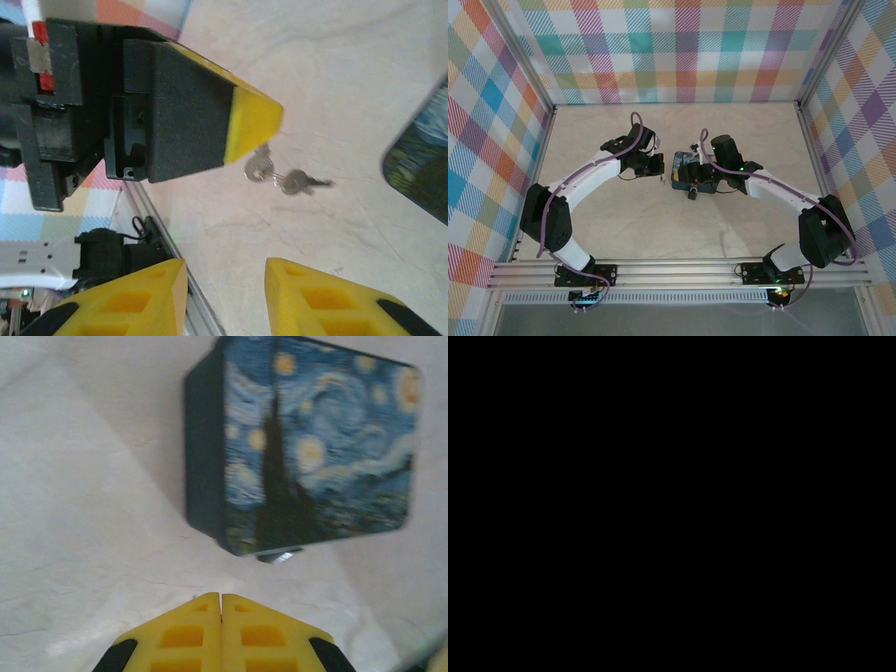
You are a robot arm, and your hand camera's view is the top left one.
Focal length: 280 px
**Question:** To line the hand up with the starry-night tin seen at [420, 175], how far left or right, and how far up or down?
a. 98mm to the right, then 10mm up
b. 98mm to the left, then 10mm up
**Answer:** a.

